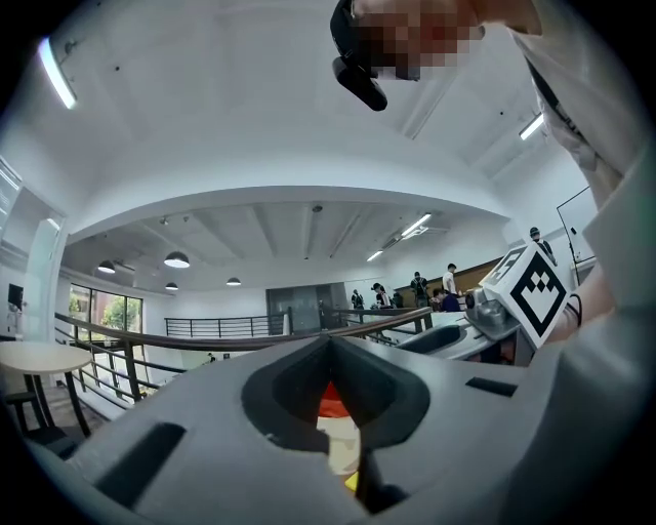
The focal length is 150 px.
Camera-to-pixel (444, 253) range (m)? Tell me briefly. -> Seen from the camera, pixel (444, 253) lies at a depth of 4.59 metres.
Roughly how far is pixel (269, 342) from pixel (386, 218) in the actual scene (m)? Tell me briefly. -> Going straight from pixel (269, 342) to pixel (386, 218) covers 4.72 metres.
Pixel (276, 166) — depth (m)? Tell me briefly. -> The estimated depth of pixel (276, 166) from the camera is 1.29 metres.
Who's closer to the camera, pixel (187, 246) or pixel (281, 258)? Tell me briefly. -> Of the two, pixel (187, 246) and pixel (281, 258), the one nearest the camera is pixel (187, 246).
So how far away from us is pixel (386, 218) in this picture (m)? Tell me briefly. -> Pixel (386, 218) sits 4.61 metres from the camera.
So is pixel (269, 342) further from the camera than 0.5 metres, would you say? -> Yes.
